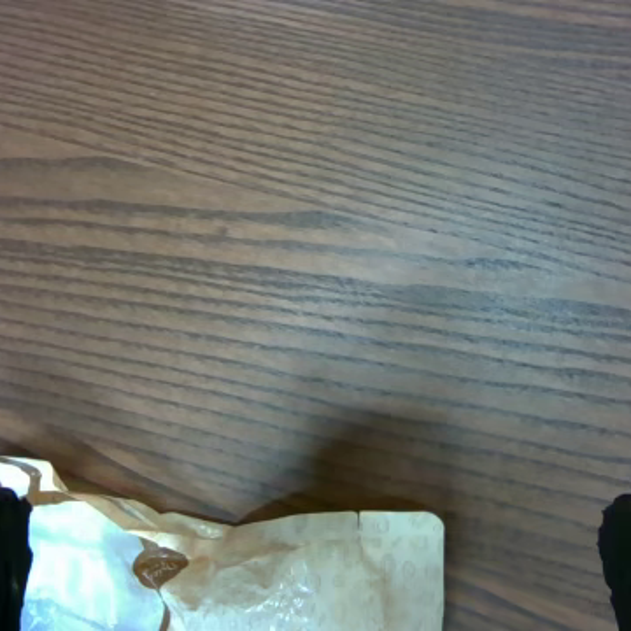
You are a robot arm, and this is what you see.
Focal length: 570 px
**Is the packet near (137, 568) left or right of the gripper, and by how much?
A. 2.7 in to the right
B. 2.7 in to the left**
B

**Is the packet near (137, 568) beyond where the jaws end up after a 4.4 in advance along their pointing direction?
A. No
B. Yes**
A

